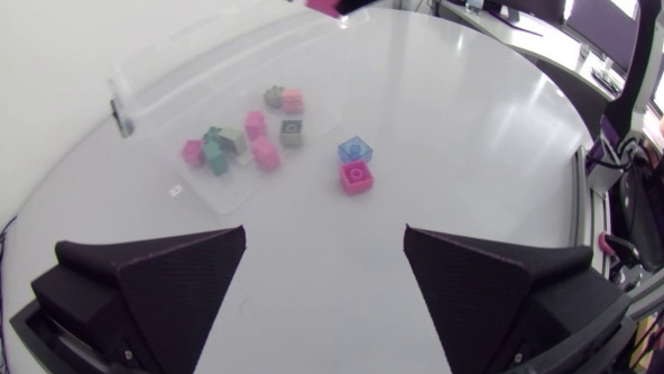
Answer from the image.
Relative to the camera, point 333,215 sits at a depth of 28.9 cm.
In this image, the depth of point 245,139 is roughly 23.6 cm.
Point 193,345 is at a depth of 6.0 cm.
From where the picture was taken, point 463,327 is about 6.2 cm away.
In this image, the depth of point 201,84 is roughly 14.9 cm.
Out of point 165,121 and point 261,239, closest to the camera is point 165,121.
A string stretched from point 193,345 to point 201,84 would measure 15.7 cm.
